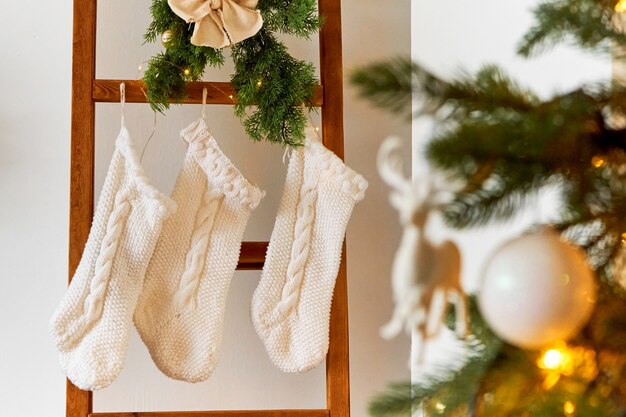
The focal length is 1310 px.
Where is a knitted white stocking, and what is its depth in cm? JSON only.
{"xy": [195, 261], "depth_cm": 198.0}
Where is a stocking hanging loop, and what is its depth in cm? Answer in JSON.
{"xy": [122, 100], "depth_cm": 204.0}
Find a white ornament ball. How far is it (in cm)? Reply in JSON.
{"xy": [537, 290], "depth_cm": 89.3}
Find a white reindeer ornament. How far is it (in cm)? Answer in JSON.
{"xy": [420, 257], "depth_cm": 88.6}
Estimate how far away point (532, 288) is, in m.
0.893
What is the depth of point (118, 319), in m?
1.907
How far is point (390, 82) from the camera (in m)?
0.879
